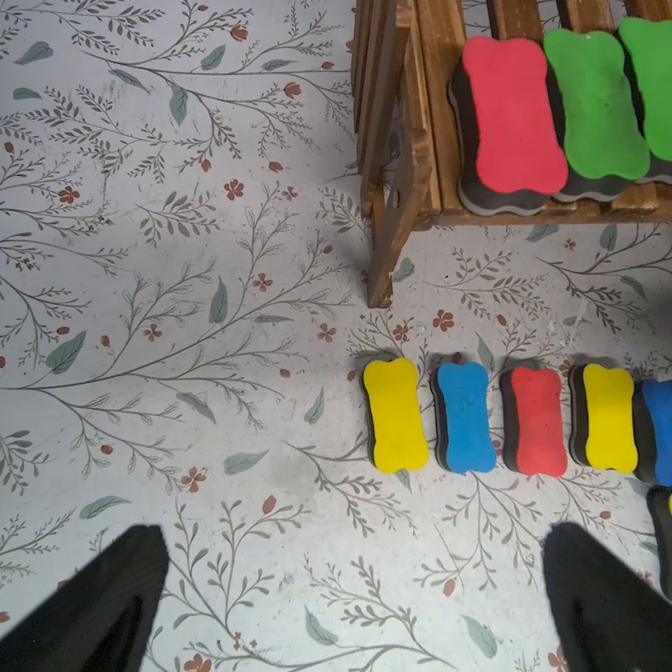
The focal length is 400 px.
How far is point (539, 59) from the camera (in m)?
0.172
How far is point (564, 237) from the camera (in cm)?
34.5
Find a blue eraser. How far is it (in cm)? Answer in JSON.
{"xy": [466, 452], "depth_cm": 27.7}
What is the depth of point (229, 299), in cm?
30.8
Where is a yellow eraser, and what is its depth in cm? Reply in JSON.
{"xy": [390, 380], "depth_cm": 28.3}
